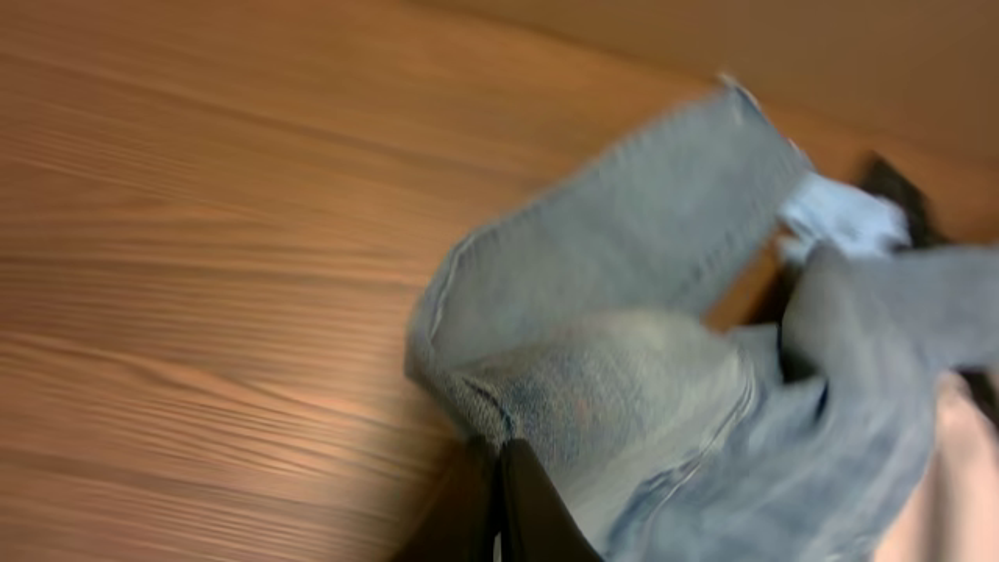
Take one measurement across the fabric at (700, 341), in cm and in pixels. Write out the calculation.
Real size: about 36.4 cm
Endpoints: (509, 217), (916, 481)
Size in pixels = sqrt((916 - 509)^2 + (481 - 217)^2) = 485 px
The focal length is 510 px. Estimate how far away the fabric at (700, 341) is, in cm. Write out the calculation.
Depth = focal length * real size / size in pixels = 510 * 36.4 / 485 = 38.3 cm
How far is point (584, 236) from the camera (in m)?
0.428
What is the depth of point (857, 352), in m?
0.395
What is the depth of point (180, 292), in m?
0.377
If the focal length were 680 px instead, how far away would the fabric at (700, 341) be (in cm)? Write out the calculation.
Depth = focal length * real size / size in pixels = 680 * 36.4 / 485 = 51.0 cm
